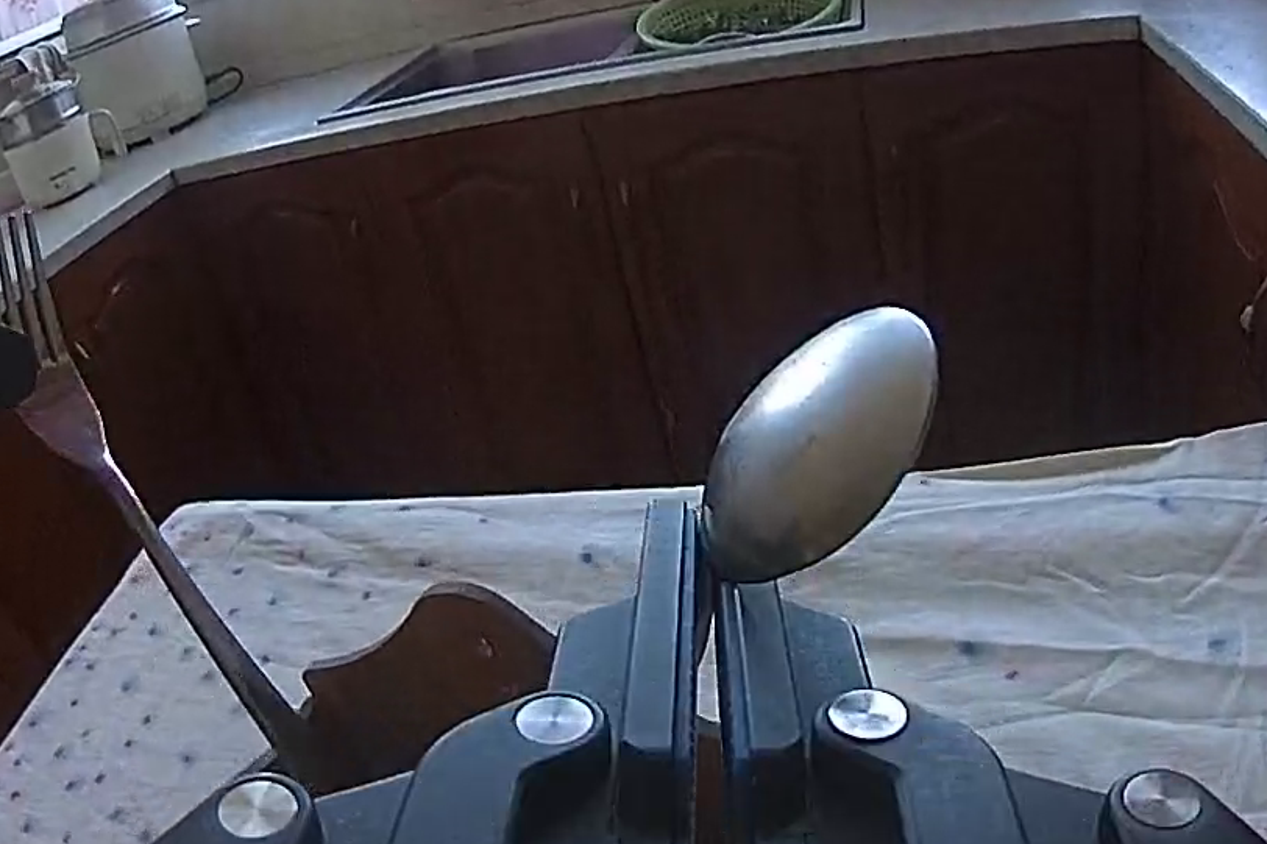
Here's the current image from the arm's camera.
[request] Seen from the camera, does reaching the metal fork located at <60, 411> from its left put the hand between the metal spoon located at <823, 439> and the metal fork located at <60, 411>?
[1] yes [2] no
[reply] [2] no
[request] If someone meant to list the metal fork located at <60, 411> and the metal spoon located at <823, 439> from right to left but mistakenly went left to right, which would they name first, the metal spoon located at <823, 439> or the metal fork located at <60, 411>?
[1] the metal spoon [2] the metal fork
[reply] [2] the metal fork
[request] A robot must reject the incorrect claim about distance to the camera. Which does it reject: the metal spoon located at <823, 439> is nearer or the metal fork located at <60, 411> is nearer?
[1] the metal spoon is nearer [2] the metal fork is nearer
[reply] [2] the metal fork is nearer
